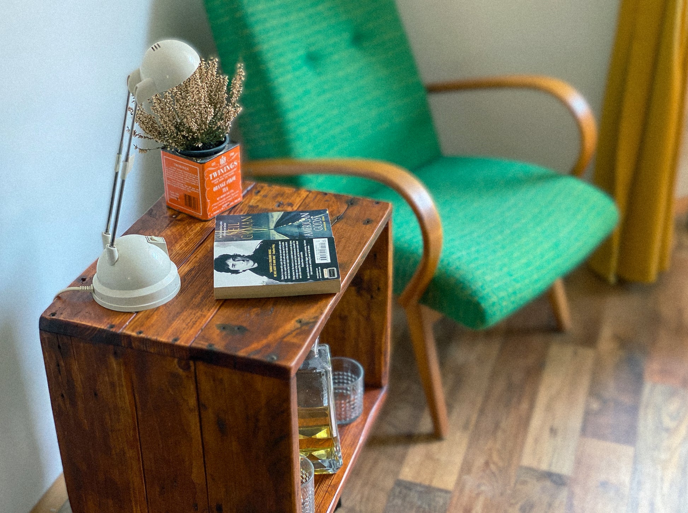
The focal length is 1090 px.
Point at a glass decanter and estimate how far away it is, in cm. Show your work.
Pixel: (317, 412)
Edges: (316, 339), (322, 472)
Apparent size = √((322 - 316)² + (472 - 339)²) = 133 px
Actual size ≈ 20.5 cm
Distance = focal length · actual size / apparent size = 1090 · 20.5 / 133 = 168.0 cm
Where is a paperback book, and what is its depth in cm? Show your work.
Pixel: (275, 255)
Edges: (215, 256), (336, 252)
Apparent size = √((336 - 215)² + (256 - 252)²) = 121 px
Actual size ≈ 17.0 cm
Distance = focal length · actual size / apparent size = 1090 · 17.0 / 121 = 153.1 cm
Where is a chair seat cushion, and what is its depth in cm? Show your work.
Pixel: (499, 233)
Edges: (395, 256), (616, 210)
Apparent size = √((616 - 395)² + (256 - 210)²) = 226 px
Actual size ≈ 41.2 cm
Distance = focal length · actual size / apparent size = 1090 · 41.2 / 226 = 198.7 cm
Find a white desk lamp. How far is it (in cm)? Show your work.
Pixel: (140, 254)
Edges: (125, 309), (160, 41)
Apparent size = √((160 - 125)² + (309 - 41)²) = 270 px
Actual size ≈ 36.0 cm
Distance = focal length · actual size / apparent size = 1090 · 36.0 / 270 = 145.3 cm
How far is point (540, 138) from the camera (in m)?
2.612
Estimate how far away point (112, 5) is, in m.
1.794
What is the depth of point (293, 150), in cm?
205.0
